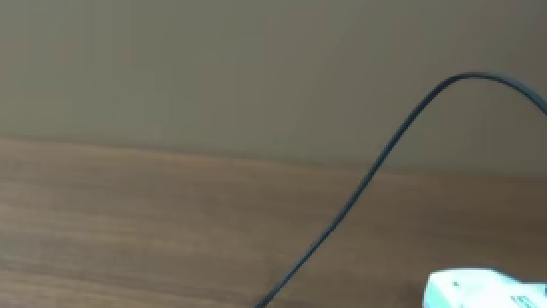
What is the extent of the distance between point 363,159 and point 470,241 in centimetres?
14.6

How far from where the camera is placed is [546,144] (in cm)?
63.4

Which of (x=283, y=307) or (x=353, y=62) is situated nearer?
(x=283, y=307)

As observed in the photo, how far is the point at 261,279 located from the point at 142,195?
14.8 centimetres

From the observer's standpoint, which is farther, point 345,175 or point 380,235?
point 345,175

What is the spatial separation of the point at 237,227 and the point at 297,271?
69 mm

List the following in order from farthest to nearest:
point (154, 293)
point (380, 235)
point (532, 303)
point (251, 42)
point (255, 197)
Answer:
1. point (251, 42)
2. point (255, 197)
3. point (380, 235)
4. point (154, 293)
5. point (532, 303)

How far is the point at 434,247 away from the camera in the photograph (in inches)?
20.24

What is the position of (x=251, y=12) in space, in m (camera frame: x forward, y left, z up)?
(0.589, 0.022, 0.126)

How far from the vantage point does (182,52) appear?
23.76 inches

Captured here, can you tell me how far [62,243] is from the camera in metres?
0.466

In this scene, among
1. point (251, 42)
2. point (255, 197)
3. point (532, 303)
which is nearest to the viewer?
point (532, 303)

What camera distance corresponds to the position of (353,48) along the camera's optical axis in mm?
600

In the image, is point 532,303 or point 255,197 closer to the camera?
point 532,303

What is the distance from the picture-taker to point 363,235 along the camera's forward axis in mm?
520

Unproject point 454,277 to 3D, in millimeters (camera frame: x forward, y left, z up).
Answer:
(428, -107, -76)

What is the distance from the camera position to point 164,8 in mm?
587

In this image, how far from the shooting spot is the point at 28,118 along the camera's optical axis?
632 millimetres

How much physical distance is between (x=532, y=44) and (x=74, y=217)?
1.336 feet

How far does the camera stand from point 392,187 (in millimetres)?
603

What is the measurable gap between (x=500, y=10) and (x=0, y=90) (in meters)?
0.462

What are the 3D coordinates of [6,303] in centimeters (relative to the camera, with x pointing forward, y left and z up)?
(39.3, 17.2, -9.8)
